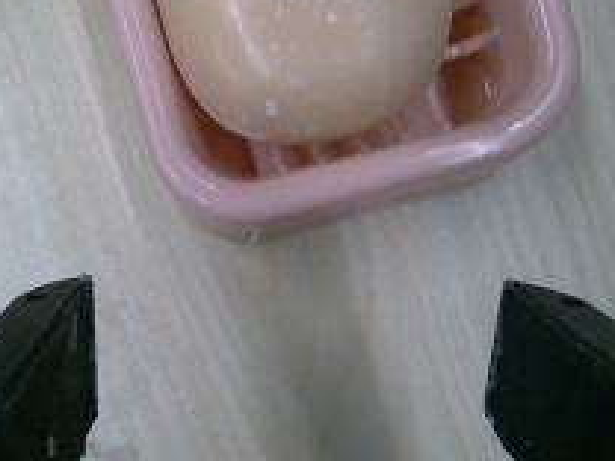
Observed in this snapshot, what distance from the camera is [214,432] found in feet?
0.49

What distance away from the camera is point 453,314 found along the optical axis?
6.18 inches

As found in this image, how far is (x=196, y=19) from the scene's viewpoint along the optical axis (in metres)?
0.12

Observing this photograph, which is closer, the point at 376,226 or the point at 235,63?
the point at 235,63

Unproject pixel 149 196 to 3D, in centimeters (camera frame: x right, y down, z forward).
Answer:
(-3.9, -0.8, 15.4)

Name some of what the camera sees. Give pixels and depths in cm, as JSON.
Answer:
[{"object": "dish", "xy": [518, 96], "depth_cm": 12.9}, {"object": "soap", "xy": [300, 13], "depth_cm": 11.4}]

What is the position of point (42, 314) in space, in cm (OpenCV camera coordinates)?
(-3.5, 1.1, 8.0)

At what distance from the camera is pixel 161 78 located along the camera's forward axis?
12.3 centimetres

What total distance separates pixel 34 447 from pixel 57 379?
1.0 centimetres

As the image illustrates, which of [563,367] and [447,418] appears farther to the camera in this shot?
[447,418]

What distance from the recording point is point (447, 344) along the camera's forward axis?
15.6cm

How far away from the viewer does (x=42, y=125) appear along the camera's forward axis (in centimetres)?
15.3

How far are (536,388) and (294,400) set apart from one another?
2.90 inches

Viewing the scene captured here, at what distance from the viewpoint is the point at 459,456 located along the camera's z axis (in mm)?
155

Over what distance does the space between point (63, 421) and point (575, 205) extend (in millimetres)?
128

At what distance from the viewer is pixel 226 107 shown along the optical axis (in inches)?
4.78

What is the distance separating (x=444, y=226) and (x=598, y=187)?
0.04 metres
